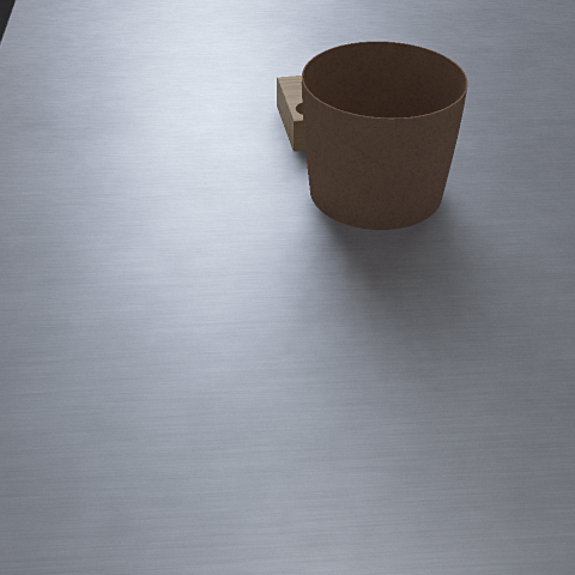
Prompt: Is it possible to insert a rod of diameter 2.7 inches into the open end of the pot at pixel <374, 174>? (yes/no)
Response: Yes.

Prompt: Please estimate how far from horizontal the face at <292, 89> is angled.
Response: 0°.

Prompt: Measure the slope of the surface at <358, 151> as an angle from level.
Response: 86°.

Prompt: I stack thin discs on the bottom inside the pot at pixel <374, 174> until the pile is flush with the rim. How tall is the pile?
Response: 3.6 inches.

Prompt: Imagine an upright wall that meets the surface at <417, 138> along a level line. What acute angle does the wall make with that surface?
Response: 3°.

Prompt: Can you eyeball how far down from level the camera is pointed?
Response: 39°.

